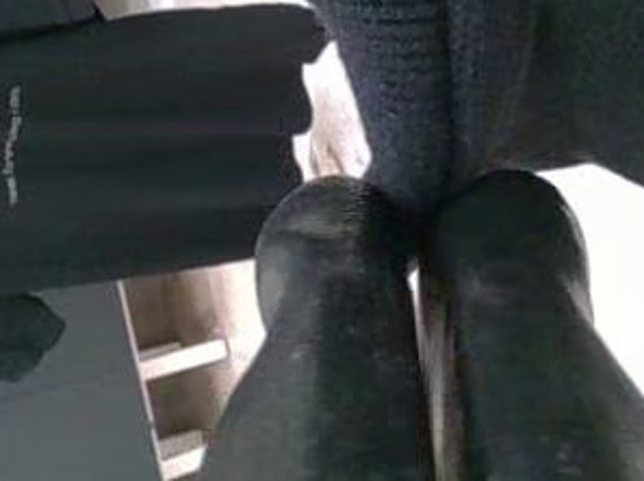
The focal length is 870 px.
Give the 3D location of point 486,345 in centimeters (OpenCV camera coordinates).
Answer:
(1.3, 0.8, 6.7)

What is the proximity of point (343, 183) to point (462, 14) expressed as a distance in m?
0.026

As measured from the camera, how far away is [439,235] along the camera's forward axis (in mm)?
85

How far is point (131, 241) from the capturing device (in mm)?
974

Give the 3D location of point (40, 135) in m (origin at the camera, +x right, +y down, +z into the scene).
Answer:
(-0.276, -0.104, 0.863)

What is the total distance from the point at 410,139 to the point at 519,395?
1.16 inches

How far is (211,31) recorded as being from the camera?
885 millimetres

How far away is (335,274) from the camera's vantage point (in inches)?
2.89

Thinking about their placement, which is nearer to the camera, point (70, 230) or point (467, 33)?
point (467, 33)

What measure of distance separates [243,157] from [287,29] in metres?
0.161

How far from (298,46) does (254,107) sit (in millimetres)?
84

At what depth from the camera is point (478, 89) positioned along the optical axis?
0.078 meters

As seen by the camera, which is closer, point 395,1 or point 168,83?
point 395,1

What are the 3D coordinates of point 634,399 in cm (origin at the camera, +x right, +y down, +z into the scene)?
(2.3, 1.1, 6.4)

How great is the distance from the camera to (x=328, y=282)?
0.238ft

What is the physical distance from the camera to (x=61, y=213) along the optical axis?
91.9 cm

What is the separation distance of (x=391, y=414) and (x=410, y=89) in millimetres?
31

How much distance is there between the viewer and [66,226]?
92.7cm

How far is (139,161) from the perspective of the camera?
36.81 inches
